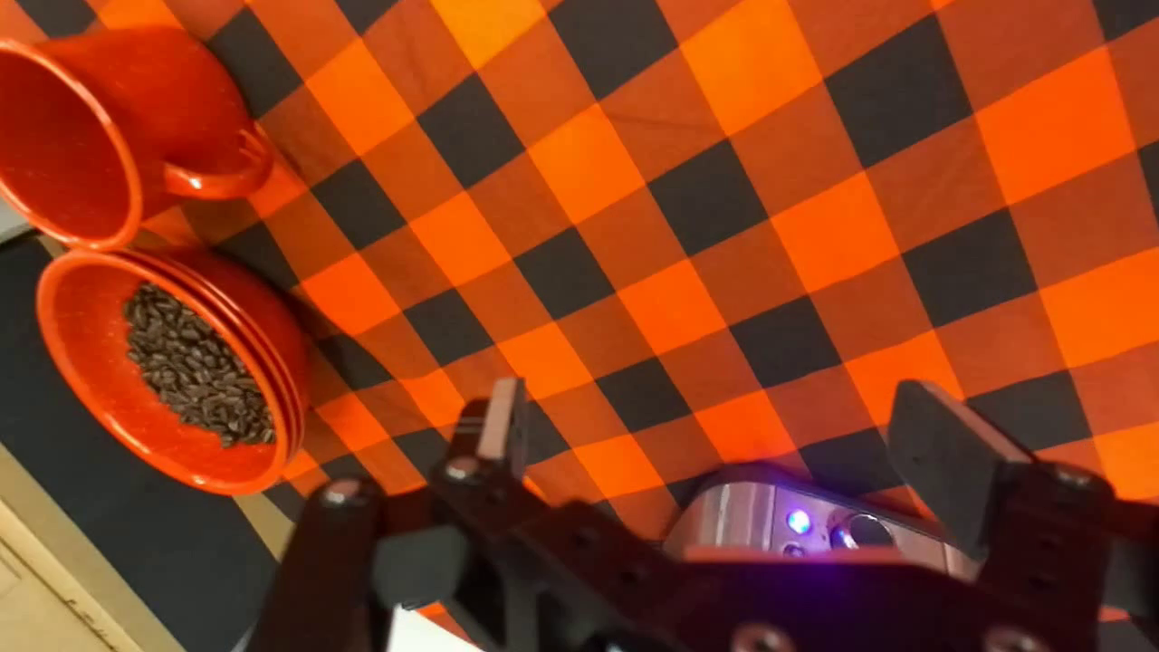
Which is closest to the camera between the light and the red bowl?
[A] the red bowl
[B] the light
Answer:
[B] the light
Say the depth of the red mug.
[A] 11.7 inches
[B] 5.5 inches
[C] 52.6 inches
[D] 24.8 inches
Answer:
[A] 11.7 inches
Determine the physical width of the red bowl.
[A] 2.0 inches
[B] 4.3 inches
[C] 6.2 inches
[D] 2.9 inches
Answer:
[C] 6.2 inches
